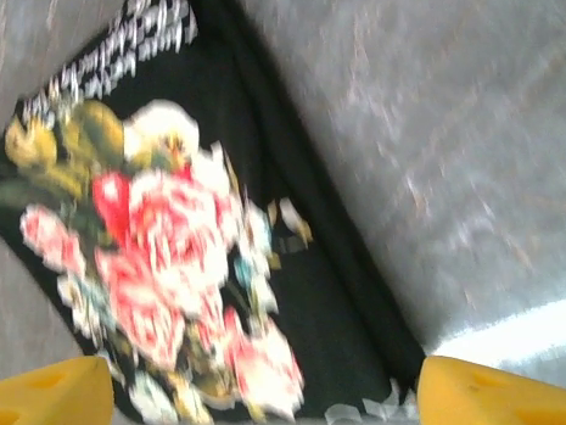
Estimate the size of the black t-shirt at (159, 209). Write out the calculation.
Physical size ≈ 19.6 cm
Edge pixels: (70, 61), (285, 419)
Apparent size = sqrt((285 - 70)^2 + (419 - 61)^2) = 418 px
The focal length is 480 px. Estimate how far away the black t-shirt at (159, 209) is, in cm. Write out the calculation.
Depth = focal length * physical size / apparent size = 480 * 19.6 / 418 = 22.5 cm
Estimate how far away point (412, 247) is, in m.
0.215
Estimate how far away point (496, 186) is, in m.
0.186
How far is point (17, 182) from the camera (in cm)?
26.6
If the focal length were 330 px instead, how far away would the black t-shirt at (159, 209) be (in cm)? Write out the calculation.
Depth = focal length * physical size / apparent size = 330 * 19.6 / 418 = 15.5 cm
